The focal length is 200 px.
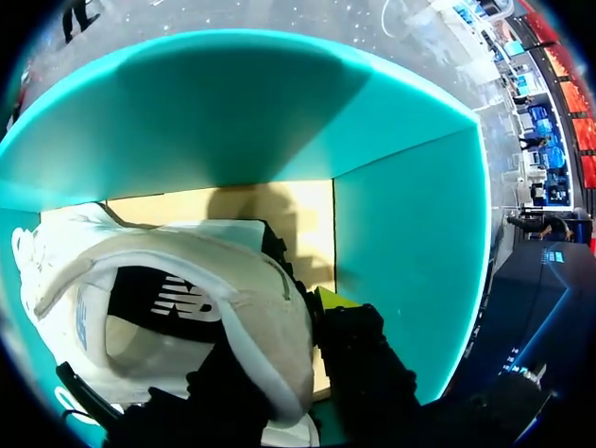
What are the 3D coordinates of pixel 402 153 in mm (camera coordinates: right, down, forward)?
(55, -37, 90)

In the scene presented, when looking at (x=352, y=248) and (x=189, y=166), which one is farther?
(x=352, y=248)

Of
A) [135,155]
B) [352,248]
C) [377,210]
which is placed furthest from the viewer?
[352,248]

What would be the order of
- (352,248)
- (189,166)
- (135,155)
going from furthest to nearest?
(352,248)
(189,166)
(135,155)

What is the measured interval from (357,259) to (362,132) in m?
0.101

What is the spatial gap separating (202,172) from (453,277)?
13.6 cm

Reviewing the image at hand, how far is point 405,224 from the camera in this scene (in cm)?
9.6

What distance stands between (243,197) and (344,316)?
0.114 m

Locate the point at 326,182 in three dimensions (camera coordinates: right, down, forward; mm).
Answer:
(25, -36, 172)

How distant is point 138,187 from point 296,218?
0.126 m

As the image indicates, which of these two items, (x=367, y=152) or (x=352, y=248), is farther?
(x=352, y=248)

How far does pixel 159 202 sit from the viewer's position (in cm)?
13.2

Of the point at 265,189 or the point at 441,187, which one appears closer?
the point at 441,187

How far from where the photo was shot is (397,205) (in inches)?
3.98

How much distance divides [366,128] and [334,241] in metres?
0.127

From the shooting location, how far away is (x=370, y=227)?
0.127 metres

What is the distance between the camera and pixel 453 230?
67 mm

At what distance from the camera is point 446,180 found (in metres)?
0.068

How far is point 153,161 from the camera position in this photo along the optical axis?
67mm

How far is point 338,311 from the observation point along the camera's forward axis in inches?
3.27

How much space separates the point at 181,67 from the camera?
2.3cm

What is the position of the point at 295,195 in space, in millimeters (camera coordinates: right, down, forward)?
(-2, -24, 165)
